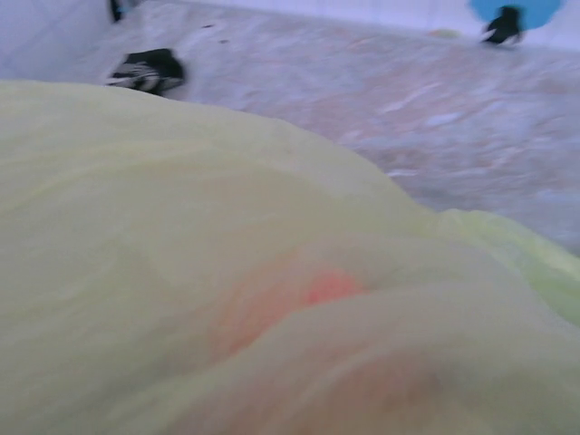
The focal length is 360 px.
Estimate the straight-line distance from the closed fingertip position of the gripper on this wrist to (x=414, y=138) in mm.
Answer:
287

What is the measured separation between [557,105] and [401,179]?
0.17 metres

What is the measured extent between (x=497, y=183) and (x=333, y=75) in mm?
210

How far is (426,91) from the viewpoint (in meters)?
0.37

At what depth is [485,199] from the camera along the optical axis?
28.9cm

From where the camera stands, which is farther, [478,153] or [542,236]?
[478,153]

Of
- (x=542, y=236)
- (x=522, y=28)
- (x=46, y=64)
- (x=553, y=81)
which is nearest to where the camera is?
(x=542, y=236)

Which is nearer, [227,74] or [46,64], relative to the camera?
[227,74]

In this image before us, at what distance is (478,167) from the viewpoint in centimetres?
30.8

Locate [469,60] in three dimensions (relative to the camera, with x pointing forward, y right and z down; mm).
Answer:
(383, 193, -172)

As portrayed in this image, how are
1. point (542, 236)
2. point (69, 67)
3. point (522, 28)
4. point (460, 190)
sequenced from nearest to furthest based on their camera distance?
point (542, 236) < point (460, 190) < point (522, 28) < point (69, 67)

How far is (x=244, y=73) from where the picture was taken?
1.397 ft

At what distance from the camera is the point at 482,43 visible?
0.41m

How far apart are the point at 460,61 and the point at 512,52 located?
6.4 centimetres

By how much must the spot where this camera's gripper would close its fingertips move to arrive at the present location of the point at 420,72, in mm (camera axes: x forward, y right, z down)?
(288, 136, -192)

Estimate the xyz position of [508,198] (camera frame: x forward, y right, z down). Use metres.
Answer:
(0.287, 0.176, -0.016)

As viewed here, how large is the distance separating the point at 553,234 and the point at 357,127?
0.19 metres

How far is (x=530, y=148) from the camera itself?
0.31 meters

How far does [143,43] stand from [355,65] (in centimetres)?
30.7

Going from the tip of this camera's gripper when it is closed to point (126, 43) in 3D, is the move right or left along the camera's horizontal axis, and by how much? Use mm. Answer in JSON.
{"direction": "left", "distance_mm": 243}

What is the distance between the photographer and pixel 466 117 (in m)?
0.34

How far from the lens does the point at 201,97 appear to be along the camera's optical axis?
413 millimetres

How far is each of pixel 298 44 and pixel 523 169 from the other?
0.970 ft

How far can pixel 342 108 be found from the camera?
37.0 cm

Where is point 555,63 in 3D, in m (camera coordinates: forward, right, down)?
(0.364, 0.272, -0.160)

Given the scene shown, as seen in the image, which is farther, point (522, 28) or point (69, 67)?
point (69, 67)
